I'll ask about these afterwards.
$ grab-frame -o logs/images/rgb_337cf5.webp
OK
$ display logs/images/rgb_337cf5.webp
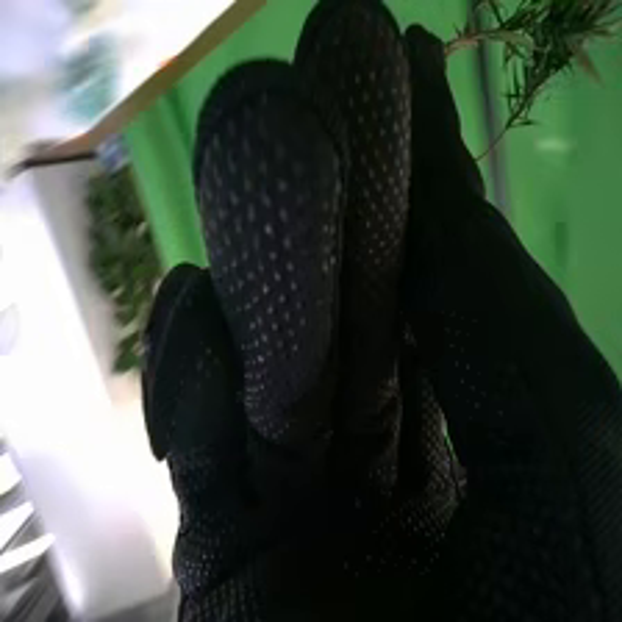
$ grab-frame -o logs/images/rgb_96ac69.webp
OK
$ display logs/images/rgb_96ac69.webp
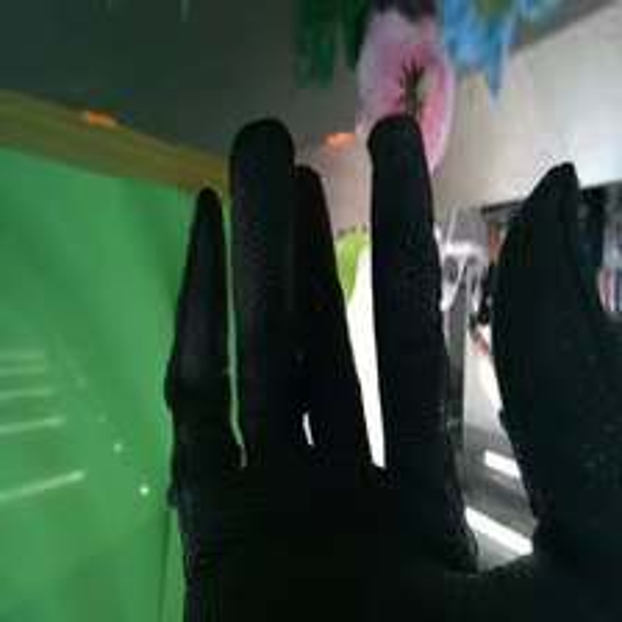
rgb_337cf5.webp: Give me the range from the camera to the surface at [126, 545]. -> The depth is 2.85m.
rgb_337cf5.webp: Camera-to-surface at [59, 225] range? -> Maybe 2.46m.
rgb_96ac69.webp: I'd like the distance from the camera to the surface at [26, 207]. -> It's 0.89m away.
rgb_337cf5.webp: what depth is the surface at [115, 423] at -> I'd say 2.68m.
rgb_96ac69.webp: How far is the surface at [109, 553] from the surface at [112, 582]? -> Close to 0.06m.
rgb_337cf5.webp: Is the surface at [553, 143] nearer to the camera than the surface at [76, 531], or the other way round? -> Going with the surface at [553, 143].
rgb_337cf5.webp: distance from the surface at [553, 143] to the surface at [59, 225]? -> About 3.20m.
